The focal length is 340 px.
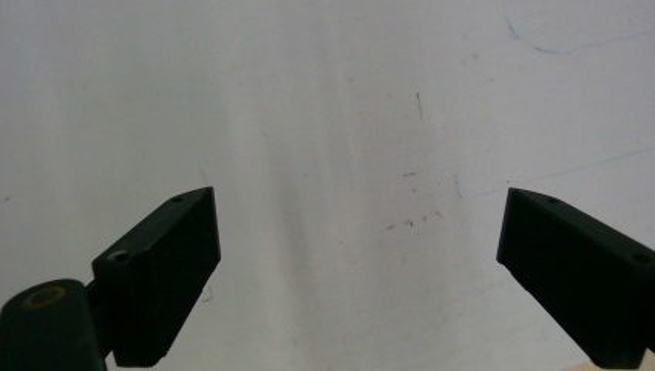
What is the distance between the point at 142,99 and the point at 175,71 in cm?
2.2

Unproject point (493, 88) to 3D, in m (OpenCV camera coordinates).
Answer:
(0.098, -0.056, 0.196)

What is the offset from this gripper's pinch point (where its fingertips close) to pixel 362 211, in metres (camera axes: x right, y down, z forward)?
(0.011, 0.008, 0.076)

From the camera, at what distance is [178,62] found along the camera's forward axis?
0.173m

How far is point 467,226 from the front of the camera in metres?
0.196

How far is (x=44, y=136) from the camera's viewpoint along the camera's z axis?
6.55 inches

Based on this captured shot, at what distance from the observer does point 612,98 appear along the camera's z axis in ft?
0.676

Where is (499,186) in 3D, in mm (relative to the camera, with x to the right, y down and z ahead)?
(102, 1, 198)

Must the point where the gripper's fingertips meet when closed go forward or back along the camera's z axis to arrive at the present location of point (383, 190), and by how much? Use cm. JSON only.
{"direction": "forward", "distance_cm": 7.7}

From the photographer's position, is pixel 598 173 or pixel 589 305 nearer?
pixel 589 305

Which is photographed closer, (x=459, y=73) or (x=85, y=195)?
(x=85, y=195)

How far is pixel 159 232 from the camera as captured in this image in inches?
2.80

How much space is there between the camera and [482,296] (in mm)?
199

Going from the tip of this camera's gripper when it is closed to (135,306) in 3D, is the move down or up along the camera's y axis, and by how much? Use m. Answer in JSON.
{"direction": "down", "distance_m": 0.017}

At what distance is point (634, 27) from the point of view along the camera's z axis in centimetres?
20.7

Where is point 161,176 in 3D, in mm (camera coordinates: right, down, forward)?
(-86, -4, 174)

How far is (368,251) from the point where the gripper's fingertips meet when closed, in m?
0.084

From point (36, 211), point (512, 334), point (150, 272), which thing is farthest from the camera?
point (512, 334)

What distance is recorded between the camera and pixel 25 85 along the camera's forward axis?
165 millimetres

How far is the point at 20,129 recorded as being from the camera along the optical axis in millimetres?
165

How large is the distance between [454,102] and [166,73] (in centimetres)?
15.8

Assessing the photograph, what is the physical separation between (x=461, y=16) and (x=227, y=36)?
0.132 metres

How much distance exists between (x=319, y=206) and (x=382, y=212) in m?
0.036

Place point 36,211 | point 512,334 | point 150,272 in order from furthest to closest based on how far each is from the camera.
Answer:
point 512,334
point 36,211
point 150,272

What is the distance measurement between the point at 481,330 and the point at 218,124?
19.2cm

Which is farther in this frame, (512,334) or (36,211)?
(512,334)

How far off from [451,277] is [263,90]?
5.92 inches
